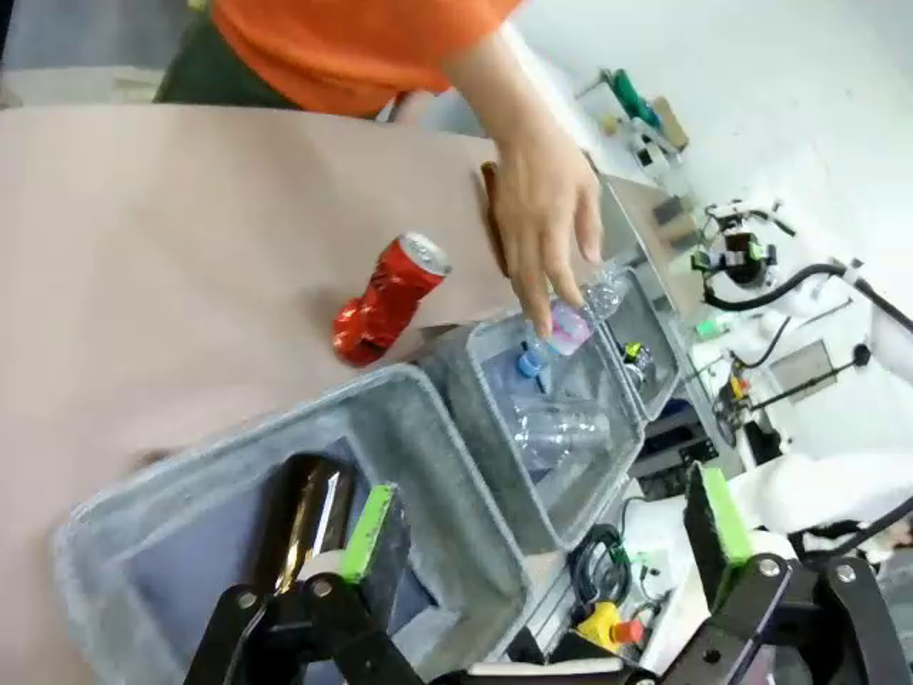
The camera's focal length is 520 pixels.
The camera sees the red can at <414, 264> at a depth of 38.9 cm.
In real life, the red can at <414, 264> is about 12.6 cm long.
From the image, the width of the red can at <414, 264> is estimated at 4.5 cm.
